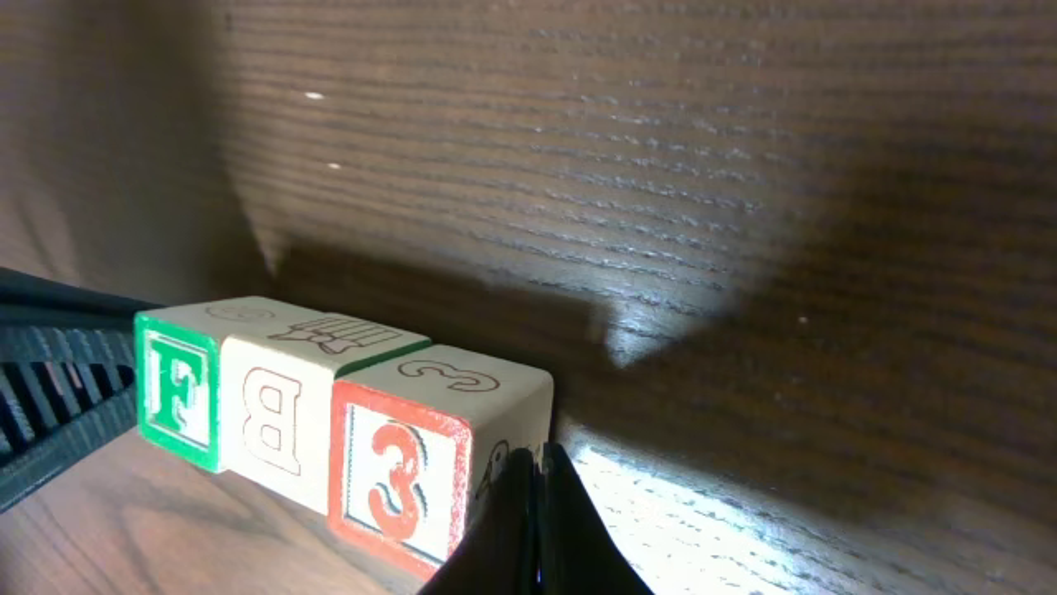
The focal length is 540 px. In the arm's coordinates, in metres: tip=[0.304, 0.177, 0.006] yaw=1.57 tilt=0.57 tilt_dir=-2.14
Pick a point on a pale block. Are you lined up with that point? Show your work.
Pale block: at (435, 412)
Going straight down, the gripper lands at: (564, 453)
Gap right in the picture ≈ -0.008 m
Gap up in the picture ≈ 0.018 m
Picture right, in the arm's axes = (cos(yaw), sin(yaw)) = (cos(1.57), sin(1.57)) = (0.001, 1.000)
Picture up, in the arm's axes = (-sin(yaw), cos(yaw)) = (-1.000, 0.001)
Move = gap right · picture right + gap up · picture up = -0.008 · (0.001, 1.000) + 0.018 · (-1.000, 0.001) = (-0.018, -0.008) m
New position = tip + move = (0.304, 0.177) + (-0.018, -0.008) = (0.286, 0.169) m
Length of the move = √((-0.018)² + (-0.008)²) = 0.01970 m
Lined up (within 0.02 m)? 0.01970 < 0.02, so yes
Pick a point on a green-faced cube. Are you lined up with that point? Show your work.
Green-faced cube: at (182, 333)
Going straight down, the gripper lands at: (564, 453)
Gap right in the picture ≈ -0.073 m
Gap up in the picture ≈ 0.024 m
Picture right, in the arm's axes = (cos(yaw), sin(yaw)) = (cos(1.57), sin(1.57)) = (0.001, 1.000)
Picture up, in the arm's axes = (-sin(yaw), cos(yaw)) = (-1.000, 0.001)
Move = gap right · picture right + gap up · picture up = -0.073 · (0.001, 1.000) + 0.024 · (-1.000, 0.001) = (-0.024, -0.073) m
New position = tip + move = (0.304, 0.177) + (-0.024, -0.073) = (0.280, 0.104) m
Length of the move = √((-0.024)² + (-0.073)²) = 0.077 m
Lined up (within 0.02 m)? 0.077 ≥ 0.02, so no
